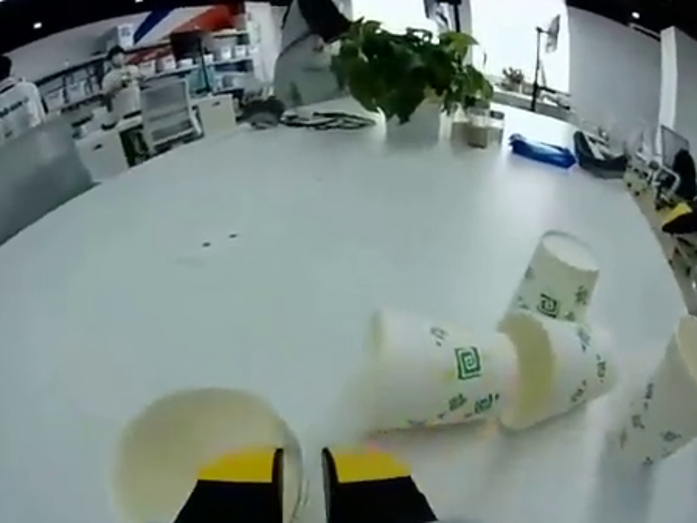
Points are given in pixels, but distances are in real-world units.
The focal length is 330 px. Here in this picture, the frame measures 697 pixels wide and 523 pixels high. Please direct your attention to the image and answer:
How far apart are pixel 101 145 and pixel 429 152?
247.4 cm

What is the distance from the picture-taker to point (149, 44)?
3.70 m

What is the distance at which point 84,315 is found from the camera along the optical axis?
0.27 meters

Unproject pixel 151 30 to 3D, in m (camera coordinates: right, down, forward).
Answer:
(-3.029, -4.020, 3.734)

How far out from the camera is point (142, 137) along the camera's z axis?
2.27m

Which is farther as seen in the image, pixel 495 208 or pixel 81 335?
pixel 495 208

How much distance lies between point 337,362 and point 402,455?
0.09m

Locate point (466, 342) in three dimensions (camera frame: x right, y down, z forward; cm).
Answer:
(6.4, 4.2, 16.5)

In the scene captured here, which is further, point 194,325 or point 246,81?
point 246,81

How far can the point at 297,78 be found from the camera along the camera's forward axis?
1.31 meters

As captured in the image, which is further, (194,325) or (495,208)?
(495,208)

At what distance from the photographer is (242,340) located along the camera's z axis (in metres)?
0.25

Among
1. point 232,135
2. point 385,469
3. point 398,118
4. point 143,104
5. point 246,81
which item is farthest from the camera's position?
point 246,81

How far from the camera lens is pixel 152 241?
1.265 ft

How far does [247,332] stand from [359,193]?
294mm

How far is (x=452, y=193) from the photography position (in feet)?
1.58

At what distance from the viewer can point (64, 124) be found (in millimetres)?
848

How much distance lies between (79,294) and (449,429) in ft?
1.34

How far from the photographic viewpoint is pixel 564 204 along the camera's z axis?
18.93 inches

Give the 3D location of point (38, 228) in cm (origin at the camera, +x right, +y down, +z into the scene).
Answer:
(-68.5, -9.7, 48.9)

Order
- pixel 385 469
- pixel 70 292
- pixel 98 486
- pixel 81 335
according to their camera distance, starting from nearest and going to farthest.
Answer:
pixel 385 469
pixel 98 486
pixel 81 335
pixel 70 292

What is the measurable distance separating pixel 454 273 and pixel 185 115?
2.93 meters

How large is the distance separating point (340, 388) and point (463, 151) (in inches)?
25.44
